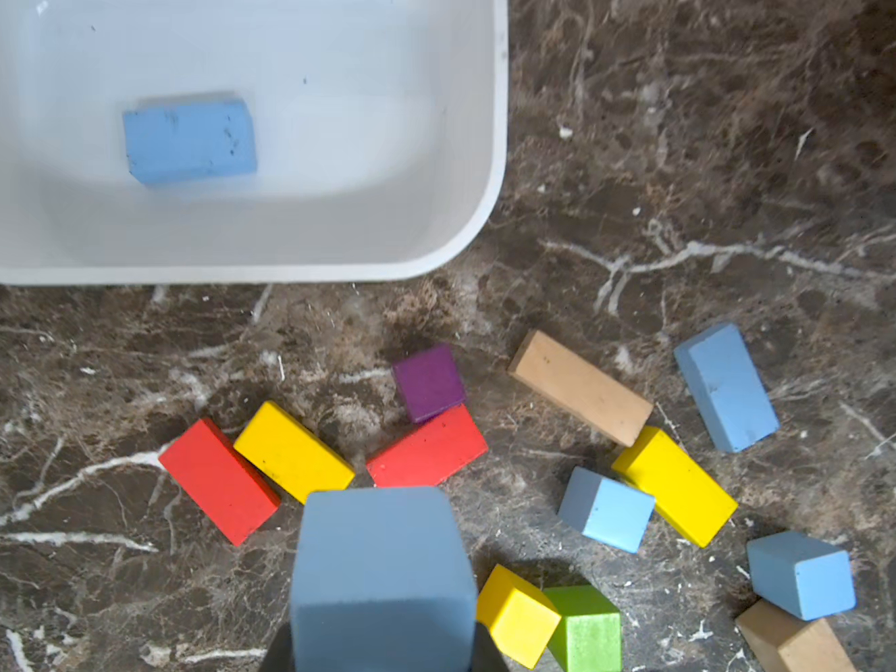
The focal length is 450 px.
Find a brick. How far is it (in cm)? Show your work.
Pixel: (726, 388)
Edges: (701, 333), (753, 444)
Size in pixels = √((753 − 701)² + (444 − 333)²) = 123 px
Actual size ≈ 6.4 cm
Distance from the camera = focal length × actual size ÷ size in pixels = 450 × 6.4 ÷ 123 = 23.4 cm
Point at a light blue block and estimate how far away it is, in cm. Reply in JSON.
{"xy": [379, 583], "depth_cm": 7.4}
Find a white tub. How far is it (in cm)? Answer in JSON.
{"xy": [186, 271], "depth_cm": 17.9}
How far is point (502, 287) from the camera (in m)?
0.251
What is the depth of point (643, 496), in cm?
22.9
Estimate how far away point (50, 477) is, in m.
0.245
